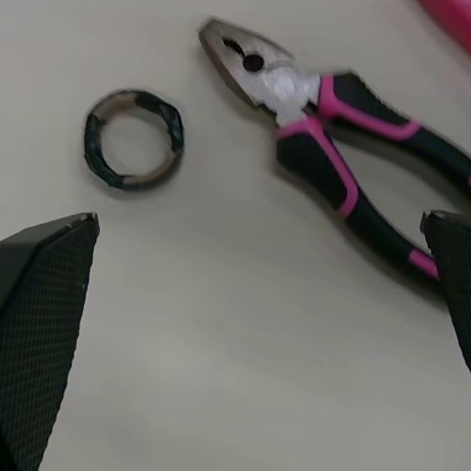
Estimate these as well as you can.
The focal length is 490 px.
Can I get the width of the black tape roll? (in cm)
4.3
